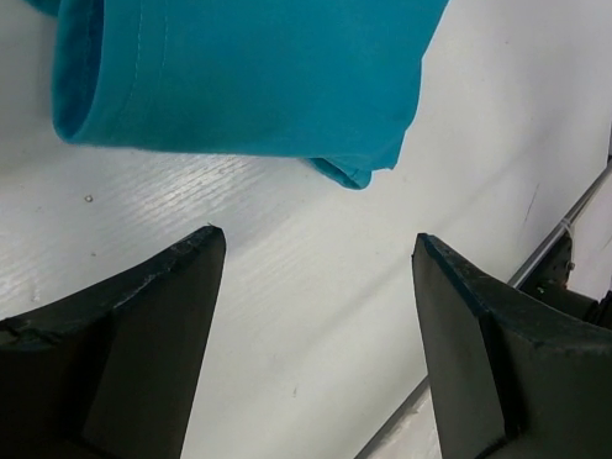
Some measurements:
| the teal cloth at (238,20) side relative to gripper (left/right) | left |
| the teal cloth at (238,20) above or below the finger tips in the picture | above |
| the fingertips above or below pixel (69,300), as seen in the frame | above |
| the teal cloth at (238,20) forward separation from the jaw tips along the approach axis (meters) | 0.07 |
